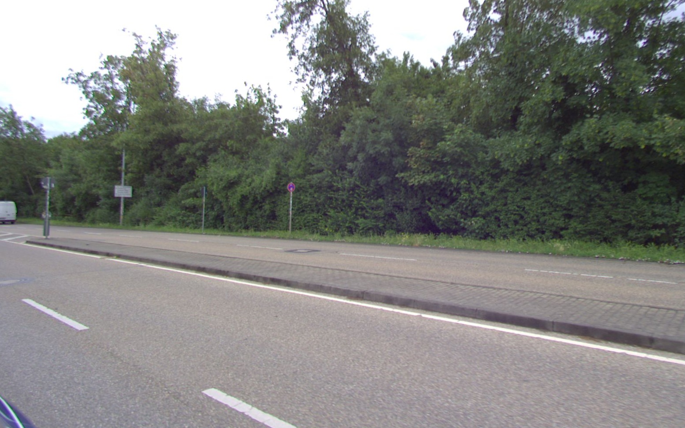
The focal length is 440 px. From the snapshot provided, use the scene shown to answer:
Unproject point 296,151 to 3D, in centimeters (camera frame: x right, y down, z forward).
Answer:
(-282, -375, 2730)

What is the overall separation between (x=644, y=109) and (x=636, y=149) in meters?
1.27

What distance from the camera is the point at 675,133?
417 inches

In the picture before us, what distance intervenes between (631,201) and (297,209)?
48.7 ft

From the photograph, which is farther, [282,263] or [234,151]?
[234,151]

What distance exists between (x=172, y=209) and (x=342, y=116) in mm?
14965

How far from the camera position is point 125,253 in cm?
1434

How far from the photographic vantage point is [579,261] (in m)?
11.8

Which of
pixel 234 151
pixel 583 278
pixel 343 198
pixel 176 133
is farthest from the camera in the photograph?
pixel 176 133

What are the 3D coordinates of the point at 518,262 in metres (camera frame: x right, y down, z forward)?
(4.76, 1.27, 11.70)

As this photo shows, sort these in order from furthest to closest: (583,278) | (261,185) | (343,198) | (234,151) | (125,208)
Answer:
(125,208) > (234,151) > (261,185) > (343,198) > (583,278)

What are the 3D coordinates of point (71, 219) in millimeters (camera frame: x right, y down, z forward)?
(-29130, 553, 49411)

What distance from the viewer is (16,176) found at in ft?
210

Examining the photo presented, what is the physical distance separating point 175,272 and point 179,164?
2795cm

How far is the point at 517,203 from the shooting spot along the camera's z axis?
1515 cm

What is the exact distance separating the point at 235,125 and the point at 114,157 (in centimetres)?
1752

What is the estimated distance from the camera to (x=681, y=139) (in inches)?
423

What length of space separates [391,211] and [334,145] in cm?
457

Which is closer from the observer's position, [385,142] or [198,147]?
[385,142]

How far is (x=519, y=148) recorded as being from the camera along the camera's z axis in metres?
14.1

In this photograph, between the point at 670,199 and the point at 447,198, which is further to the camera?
the point at 447,198

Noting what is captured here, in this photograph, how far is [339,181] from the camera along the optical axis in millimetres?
21195

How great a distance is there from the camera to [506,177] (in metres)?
15.4
